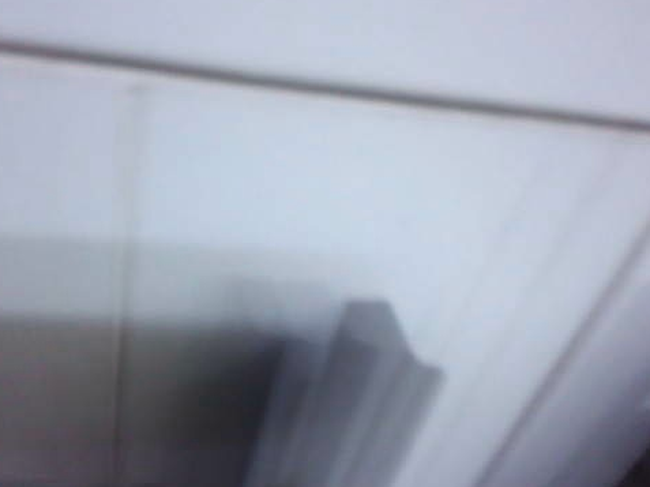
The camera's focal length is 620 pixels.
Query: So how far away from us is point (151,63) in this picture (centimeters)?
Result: 6.4 cm
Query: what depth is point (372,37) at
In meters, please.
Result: 0.068 m
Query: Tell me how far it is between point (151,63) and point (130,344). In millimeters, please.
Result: 41 mm
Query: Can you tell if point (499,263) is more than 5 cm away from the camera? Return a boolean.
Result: True
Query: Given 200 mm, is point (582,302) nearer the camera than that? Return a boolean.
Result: True
